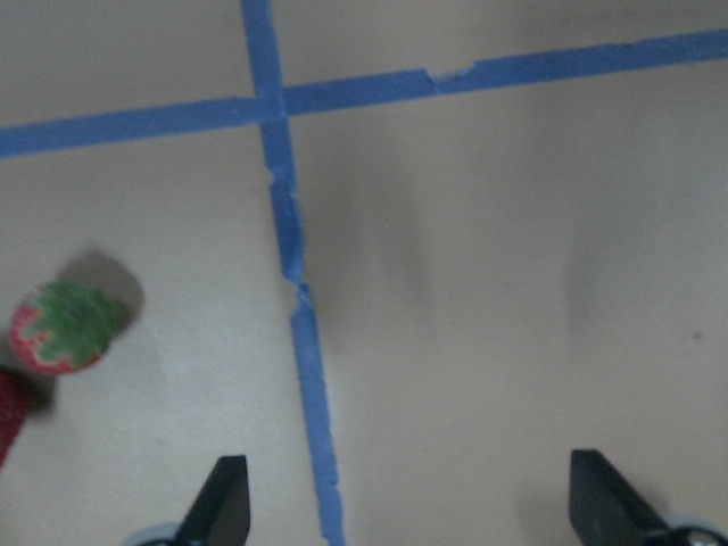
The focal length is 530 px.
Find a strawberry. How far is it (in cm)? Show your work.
Location: (64, 327)
Endpoints: (34, 370), (89, 287)
Span in the image = √((89 - 34)² + (370 - 287)²) = 100 px
Actual span ≈ 3.1 cm
Distance from the camera = focal length · actual span / span in the image = 530 · 3.1 / 100 = 16.4 cm
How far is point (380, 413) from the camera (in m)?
0.20
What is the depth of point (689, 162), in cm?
19.3
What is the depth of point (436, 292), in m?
0.20
